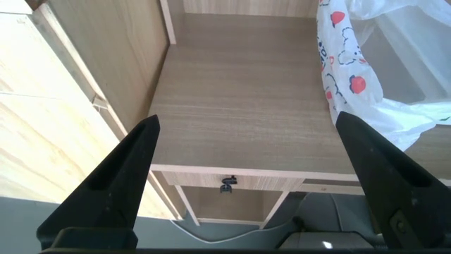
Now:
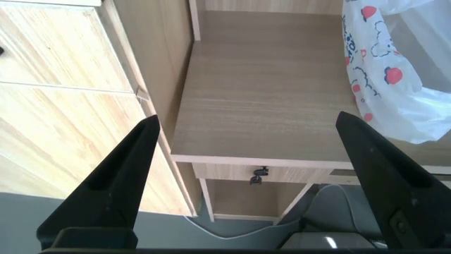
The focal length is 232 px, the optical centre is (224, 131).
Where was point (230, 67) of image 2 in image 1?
[203, 72]
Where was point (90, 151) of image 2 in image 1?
[60, 156]
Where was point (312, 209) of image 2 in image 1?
[299, 213]
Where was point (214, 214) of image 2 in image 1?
[198, 218]
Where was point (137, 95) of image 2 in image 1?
[93, 104]
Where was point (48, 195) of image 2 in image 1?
[33, 198]
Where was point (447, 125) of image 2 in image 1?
[412, 137]
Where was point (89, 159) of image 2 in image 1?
[61, 165]
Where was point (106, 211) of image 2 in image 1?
on the gripper
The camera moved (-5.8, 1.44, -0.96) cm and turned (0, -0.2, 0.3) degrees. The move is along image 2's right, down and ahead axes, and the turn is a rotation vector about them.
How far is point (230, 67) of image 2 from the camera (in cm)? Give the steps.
Match in image 1: (203, 72)
Lens distortion: small
With the camera's turn undone = (203, 72) rotated by (0, 0.2, -0.3) degrees = (204, 72)
Shift in x = 204 - 230 = -26 px
Pixels from centre = 204 - 224 = -20 px
Depth = (focal length · move right - pixels from centre · move ahead) / shift = (232 · (-5.8) - (-20) · (-0.96)) / (-26) = (-1345.6 - 19.2) / (-26) = -1364.8 / (-26) = 52.5 cm
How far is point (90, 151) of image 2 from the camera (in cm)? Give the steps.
Match in image 1: (60, 156)
Lens distortion: small
With the camera's turn undone = (60, 156) rotated by (0, 0.2, -0.3) degrees = (61, 157)
Shift in x = 61 - 90 = -29 px
Pixels from centre = 61 - 224 = -163 px
Depth = (focal length · move right - pixels from centre · move ahead) / shift = (232 · (-5.8) - (-163) · (-0.96)) / (-29) = (-1345.6 - 156.48) / (-29) = -1502.08 / (-29) = 51.8 cm
